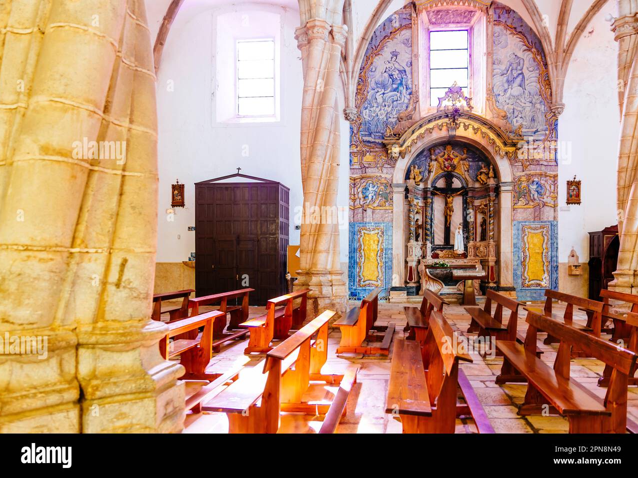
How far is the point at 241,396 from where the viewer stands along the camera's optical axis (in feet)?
8.82

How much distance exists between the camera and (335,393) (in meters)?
3.74

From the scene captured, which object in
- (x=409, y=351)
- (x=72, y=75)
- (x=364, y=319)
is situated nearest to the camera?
(x=72, y=75)

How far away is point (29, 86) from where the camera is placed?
210 centimetres

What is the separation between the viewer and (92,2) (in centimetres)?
212

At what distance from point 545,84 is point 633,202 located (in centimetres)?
646

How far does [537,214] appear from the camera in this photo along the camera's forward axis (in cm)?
1182

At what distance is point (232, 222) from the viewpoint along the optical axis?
1114 cm

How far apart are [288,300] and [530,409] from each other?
12.4ft

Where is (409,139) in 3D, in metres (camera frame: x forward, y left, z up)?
(11.98, -2.50, 2.77)

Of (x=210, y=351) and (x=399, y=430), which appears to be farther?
(x=210, y=351)

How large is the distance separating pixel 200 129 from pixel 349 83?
4385 mm

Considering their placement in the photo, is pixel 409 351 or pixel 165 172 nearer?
pixel 409 351

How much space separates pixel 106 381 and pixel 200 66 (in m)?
12.0

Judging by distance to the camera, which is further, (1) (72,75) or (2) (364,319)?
(2) (364,319)

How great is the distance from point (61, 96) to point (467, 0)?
1289 cm

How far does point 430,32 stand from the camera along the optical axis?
12.6 metres

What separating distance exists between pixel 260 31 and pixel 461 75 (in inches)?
234

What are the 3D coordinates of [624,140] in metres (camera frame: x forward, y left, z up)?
(7.14, -5.07, 1.64)

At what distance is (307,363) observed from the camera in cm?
362

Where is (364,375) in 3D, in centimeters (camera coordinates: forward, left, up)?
(456, -48, -145)

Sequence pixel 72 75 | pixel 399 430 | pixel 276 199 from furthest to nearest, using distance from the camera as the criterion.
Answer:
pixel 276 199 → pixel 399 430 → pixel 72 75
